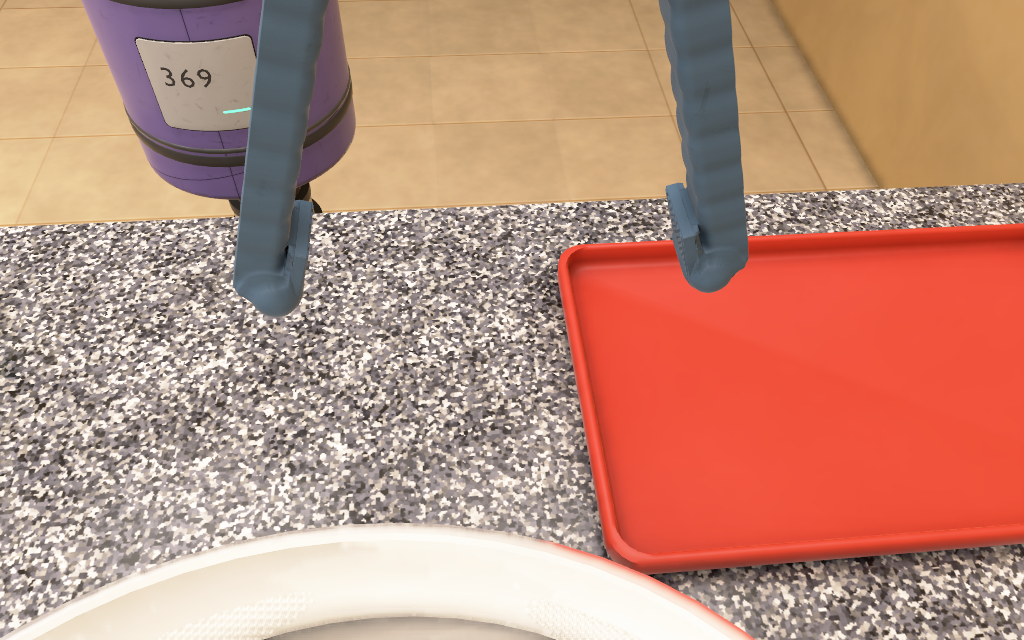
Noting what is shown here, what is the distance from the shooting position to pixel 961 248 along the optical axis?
2.463 feet

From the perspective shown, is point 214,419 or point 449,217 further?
point 449,217

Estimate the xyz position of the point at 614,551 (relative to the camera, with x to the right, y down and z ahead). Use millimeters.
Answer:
(69, 156, 534)

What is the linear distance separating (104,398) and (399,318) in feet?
0.788

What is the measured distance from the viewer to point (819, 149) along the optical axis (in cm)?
225.9

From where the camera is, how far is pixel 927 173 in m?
1.942

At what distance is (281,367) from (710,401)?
34.8cm

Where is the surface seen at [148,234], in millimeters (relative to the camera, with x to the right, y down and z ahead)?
(-340, -80, 740)

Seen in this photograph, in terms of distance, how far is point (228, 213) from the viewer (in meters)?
2.026

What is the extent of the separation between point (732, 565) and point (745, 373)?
0.561ft

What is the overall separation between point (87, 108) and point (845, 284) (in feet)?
7.431

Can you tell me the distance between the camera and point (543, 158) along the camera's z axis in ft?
7.217

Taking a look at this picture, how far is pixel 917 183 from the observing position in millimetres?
1985

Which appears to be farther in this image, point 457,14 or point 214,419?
point 457,14

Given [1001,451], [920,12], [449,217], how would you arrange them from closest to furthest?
[1001,451] → [449,217] → [920,12]

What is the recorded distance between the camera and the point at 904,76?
201.5 cm

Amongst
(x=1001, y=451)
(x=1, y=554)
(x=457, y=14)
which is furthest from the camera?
(x=457, y=14)

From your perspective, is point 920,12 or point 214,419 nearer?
point 214,419

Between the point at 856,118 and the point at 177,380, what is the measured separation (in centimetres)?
213.9

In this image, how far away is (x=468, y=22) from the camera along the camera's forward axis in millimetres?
2639

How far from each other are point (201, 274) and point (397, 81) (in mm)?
1838

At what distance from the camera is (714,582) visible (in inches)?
21.37

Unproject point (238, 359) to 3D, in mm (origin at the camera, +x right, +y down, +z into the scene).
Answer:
(-225, 32, 651)
